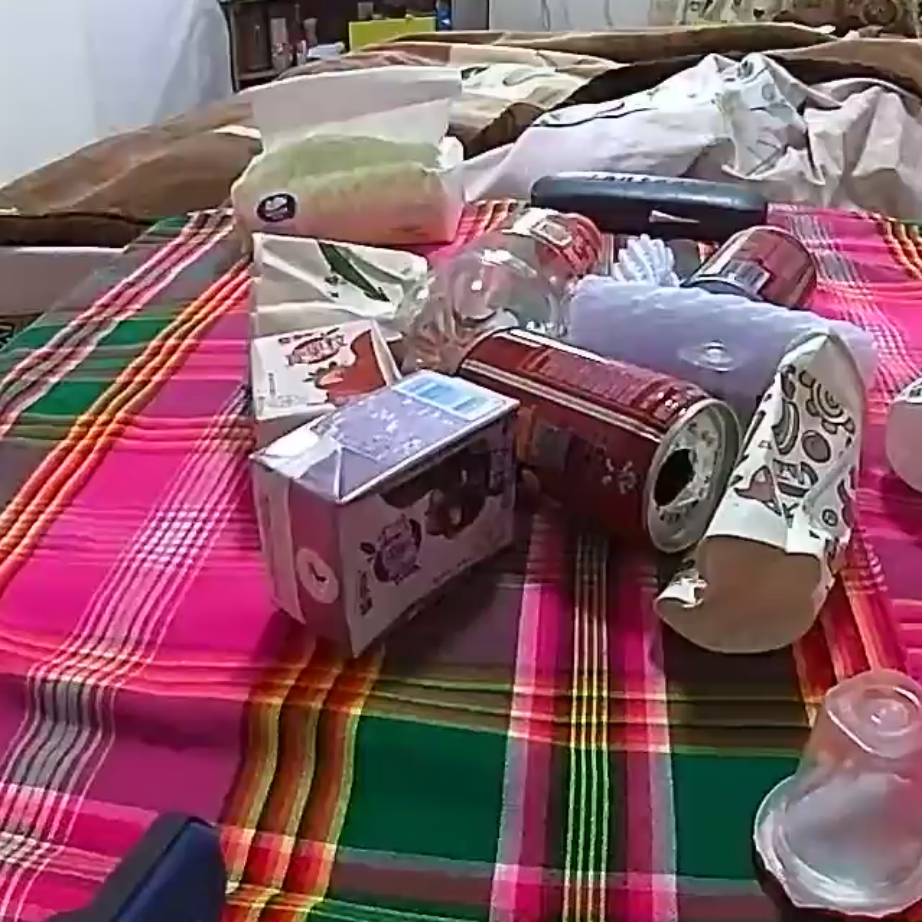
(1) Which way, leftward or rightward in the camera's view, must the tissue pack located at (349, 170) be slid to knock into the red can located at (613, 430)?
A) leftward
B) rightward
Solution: B) rightward
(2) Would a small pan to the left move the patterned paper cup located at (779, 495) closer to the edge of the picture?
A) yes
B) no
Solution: A) yes
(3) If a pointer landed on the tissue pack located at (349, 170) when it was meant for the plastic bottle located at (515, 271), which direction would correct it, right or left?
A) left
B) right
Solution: B) right
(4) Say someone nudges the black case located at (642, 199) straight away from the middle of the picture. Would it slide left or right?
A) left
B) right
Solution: B) right
